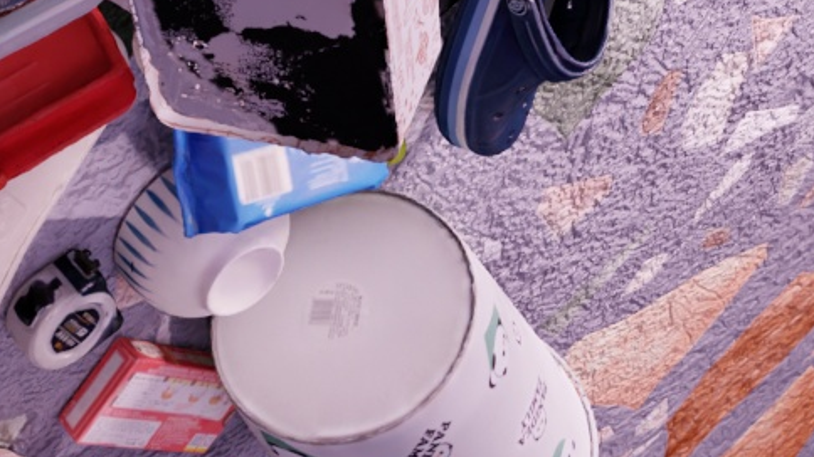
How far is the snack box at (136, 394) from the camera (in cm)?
108.5
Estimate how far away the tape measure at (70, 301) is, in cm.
94.7
